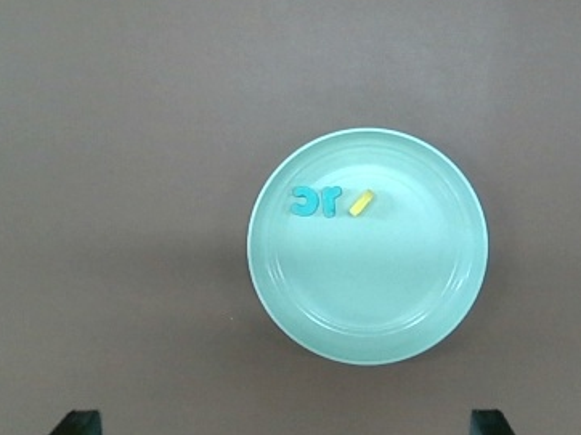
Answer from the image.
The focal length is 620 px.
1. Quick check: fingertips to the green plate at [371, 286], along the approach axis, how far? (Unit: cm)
36.6
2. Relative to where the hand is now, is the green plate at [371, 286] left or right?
right
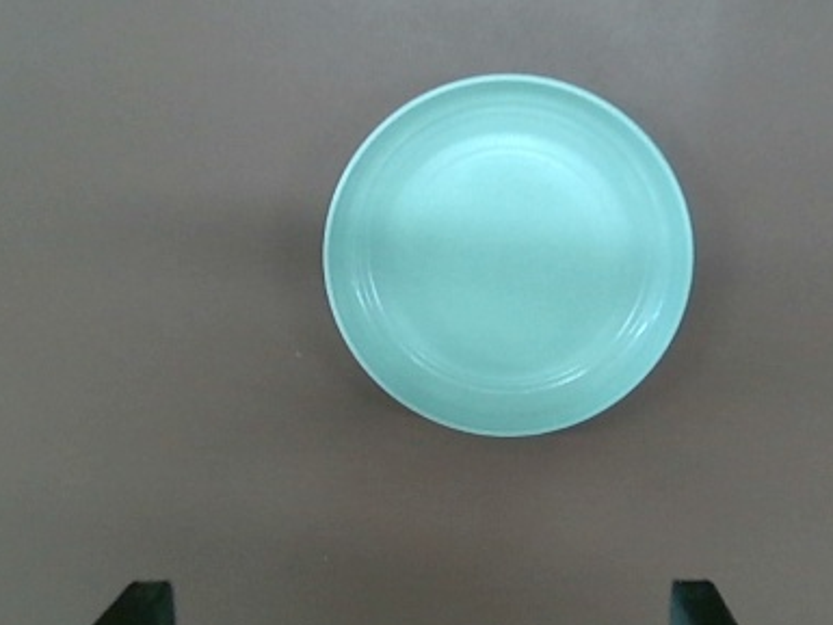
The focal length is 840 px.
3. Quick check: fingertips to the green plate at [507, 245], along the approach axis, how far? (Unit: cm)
30.9
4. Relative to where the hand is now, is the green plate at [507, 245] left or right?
right
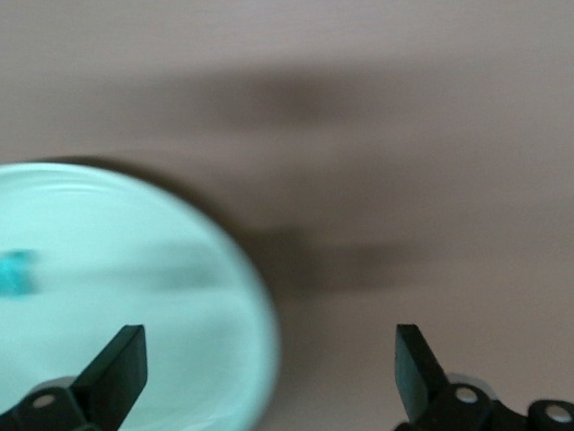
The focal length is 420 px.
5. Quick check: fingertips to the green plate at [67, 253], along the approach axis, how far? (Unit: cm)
5.5
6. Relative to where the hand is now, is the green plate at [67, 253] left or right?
left
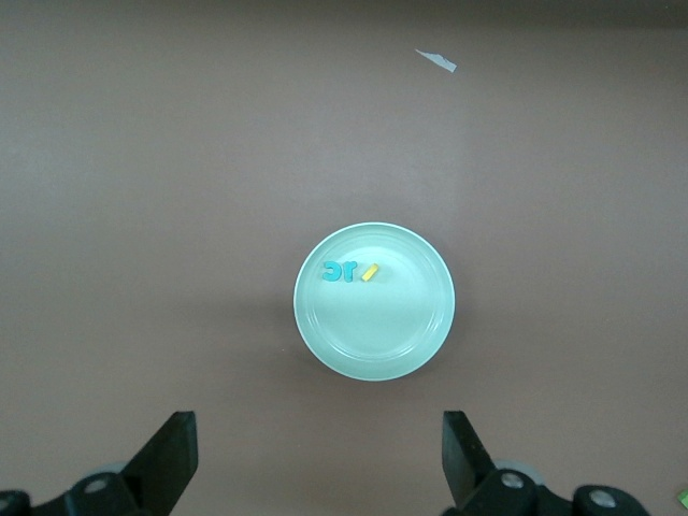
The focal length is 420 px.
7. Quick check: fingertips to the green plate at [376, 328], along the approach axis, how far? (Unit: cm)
36.6
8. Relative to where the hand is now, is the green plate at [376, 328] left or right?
right
